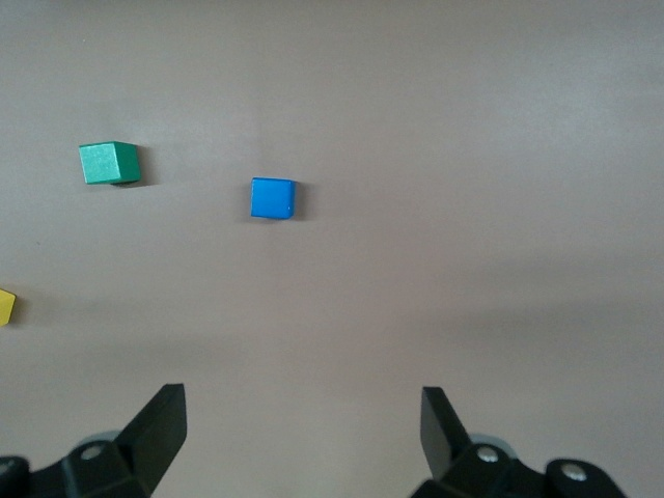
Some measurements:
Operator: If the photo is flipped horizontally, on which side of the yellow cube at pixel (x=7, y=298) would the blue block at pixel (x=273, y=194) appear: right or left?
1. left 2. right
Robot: 1.
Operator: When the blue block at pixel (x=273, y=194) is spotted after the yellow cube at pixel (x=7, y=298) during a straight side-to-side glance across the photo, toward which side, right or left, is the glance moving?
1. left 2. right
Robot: 2.
